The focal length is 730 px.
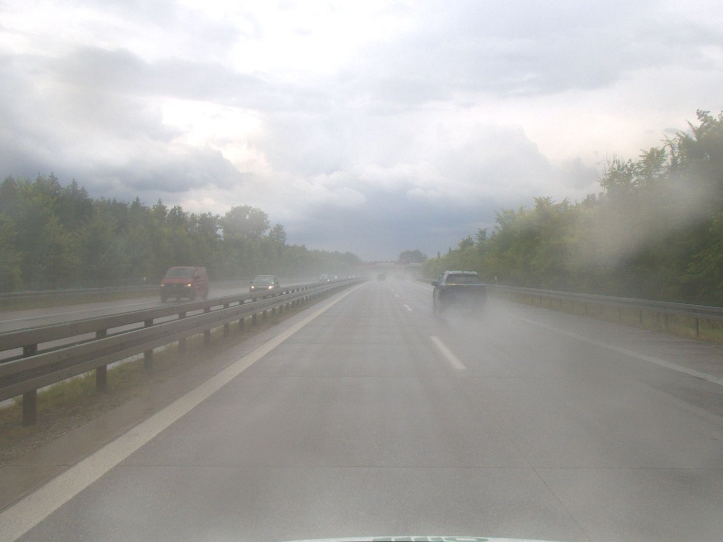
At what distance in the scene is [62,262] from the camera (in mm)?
43995

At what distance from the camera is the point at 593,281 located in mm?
37143

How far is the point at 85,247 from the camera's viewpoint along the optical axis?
51.6 metres

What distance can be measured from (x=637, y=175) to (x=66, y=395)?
87.6 feet

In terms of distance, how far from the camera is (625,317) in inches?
966

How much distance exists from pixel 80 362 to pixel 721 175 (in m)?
21.6

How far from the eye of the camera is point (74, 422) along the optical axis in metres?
7.53

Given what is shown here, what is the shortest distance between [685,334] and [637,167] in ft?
47.5

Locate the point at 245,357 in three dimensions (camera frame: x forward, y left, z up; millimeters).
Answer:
(12802, 2008, -1439)

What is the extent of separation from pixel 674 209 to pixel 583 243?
1384 centimetres

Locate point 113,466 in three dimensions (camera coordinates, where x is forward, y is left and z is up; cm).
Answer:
(587, 196, -147)

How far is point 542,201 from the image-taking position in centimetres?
4590

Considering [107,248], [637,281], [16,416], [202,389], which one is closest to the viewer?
[16,416]

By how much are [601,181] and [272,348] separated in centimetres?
2099

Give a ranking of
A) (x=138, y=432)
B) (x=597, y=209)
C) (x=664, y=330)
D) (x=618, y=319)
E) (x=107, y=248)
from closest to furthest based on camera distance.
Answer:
1. (x=138, y=432)
2. (x=664, y=330)
3. (x=618, y=319)
4. (x=597, y=209)
5. (x=107, y=248)

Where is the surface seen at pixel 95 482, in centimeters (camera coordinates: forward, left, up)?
(534, 191, -145)

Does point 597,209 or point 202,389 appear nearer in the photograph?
point 202,389

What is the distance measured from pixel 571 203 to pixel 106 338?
130 ft

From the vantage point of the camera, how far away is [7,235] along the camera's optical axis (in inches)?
1564

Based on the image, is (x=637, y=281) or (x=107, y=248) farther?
(x=107, y=248)

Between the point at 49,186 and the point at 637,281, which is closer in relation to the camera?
the point at 637,281

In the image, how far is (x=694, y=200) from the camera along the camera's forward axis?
22942 mm

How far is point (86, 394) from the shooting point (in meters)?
9.51
